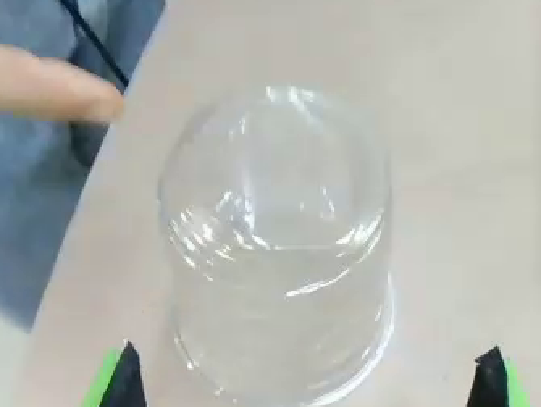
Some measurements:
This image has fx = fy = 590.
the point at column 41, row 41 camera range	31.2cm
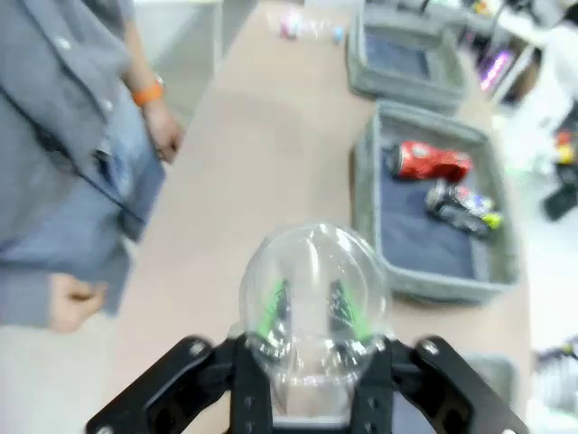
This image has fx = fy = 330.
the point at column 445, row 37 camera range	63.9cm
